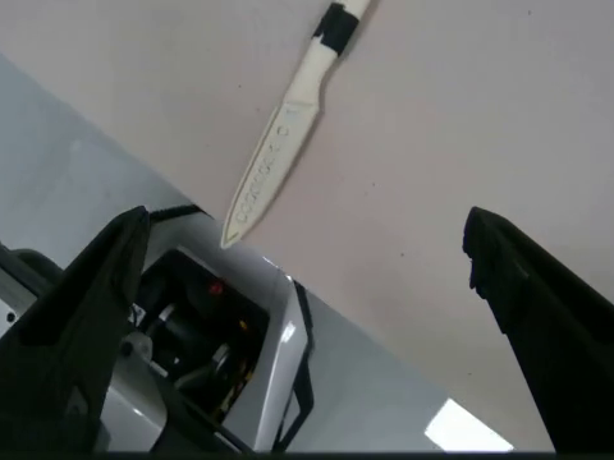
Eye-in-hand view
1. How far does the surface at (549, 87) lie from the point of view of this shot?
247 mm
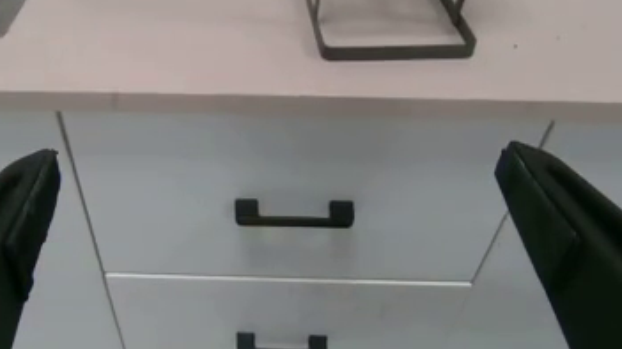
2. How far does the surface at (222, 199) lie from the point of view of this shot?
482 mm
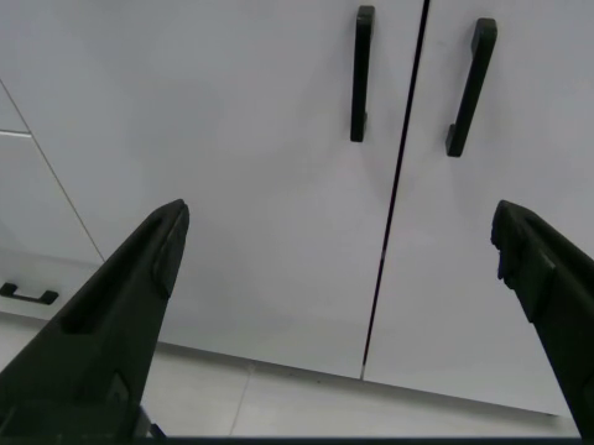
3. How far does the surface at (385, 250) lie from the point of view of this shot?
447 mm
